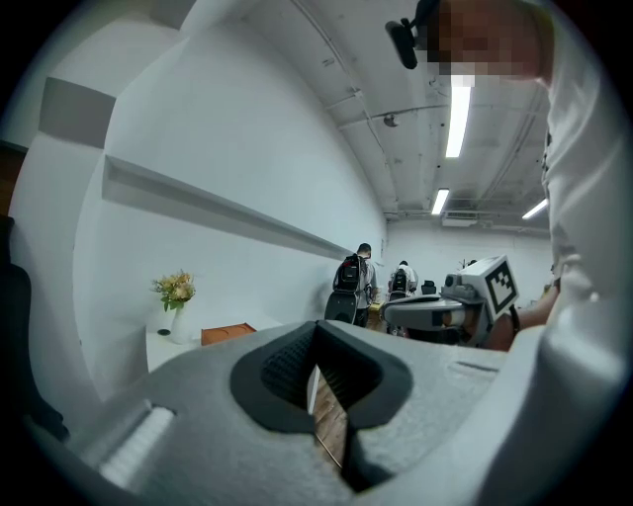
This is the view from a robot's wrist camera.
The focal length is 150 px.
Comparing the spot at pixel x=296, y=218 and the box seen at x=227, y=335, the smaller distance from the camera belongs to the box seen at x=227, y=335.
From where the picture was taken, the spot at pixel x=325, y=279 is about 6.4 ft away.
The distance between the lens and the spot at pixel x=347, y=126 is 5.5 ft.
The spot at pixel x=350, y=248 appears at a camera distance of 7.2 ft.
